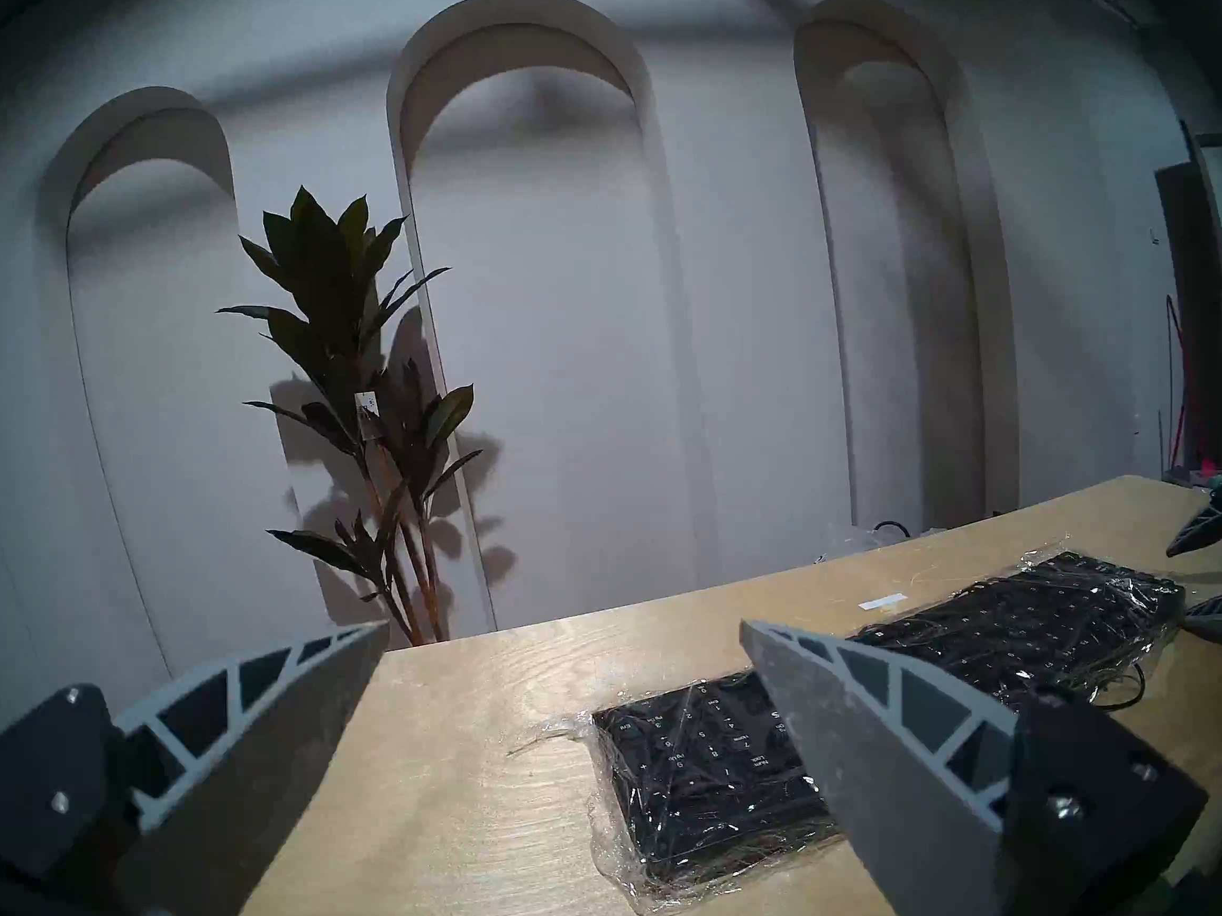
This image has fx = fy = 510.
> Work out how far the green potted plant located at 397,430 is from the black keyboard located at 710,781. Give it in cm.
138.0 centimeters.
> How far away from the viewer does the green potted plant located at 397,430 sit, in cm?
146.4 centimeters.
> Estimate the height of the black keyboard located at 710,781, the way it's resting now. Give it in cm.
2.5 centimeters.
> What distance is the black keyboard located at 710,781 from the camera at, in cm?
25.3 centimeters.
